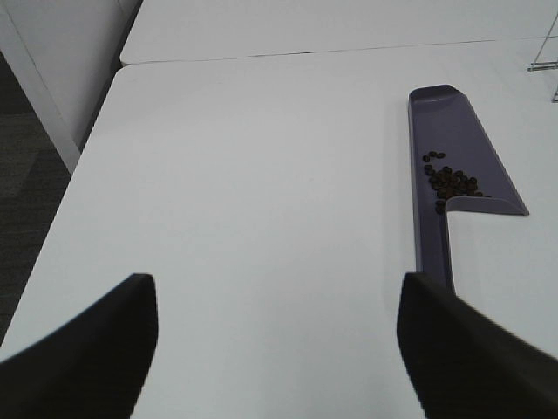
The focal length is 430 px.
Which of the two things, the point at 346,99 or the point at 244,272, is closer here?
the point at 244,272

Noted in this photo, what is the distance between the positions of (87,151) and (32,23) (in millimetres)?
163

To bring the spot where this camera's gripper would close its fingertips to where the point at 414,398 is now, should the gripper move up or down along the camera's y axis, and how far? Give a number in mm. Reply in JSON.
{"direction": "down", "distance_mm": 133}

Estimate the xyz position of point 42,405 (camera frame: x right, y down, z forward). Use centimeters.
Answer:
(-3.4, 3.1, 6.2)

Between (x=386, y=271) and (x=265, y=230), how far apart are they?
0.428 ft

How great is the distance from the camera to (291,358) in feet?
1.22

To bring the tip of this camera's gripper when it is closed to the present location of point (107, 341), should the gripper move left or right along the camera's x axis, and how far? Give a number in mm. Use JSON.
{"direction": "left", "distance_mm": 34}

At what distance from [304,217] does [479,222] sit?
181 millimetres

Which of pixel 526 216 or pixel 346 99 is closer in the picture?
pixel 526 216

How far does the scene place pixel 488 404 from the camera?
0.246 feet

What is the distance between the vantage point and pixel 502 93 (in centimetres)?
58.1

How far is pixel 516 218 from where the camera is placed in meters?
0.45

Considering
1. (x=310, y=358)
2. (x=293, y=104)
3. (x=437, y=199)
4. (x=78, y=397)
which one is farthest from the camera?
(x=293, y=104)

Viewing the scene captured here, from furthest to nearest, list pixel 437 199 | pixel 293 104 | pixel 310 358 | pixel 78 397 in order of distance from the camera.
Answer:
pixel 293 104 → pixel 437 199 → pixel 310 358 → pixel 78 397

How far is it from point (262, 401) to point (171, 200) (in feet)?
0.79

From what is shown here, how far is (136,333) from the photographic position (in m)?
0.10

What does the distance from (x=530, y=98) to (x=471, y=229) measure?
0.25 m

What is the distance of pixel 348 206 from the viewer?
1.550ft

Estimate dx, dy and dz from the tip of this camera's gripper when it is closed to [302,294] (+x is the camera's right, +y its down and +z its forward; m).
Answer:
(0.024, 0.067, 0.287)

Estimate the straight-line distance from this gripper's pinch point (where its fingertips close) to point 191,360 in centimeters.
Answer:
28.8

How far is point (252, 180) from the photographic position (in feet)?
1.66

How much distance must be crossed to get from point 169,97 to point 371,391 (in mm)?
459

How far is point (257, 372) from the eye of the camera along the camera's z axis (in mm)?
364

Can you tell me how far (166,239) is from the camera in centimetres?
45.7

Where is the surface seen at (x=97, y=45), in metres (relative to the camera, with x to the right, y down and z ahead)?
(-0.287, -0.231, 0.693)

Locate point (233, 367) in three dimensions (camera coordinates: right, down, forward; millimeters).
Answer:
(-38, 150, 368)
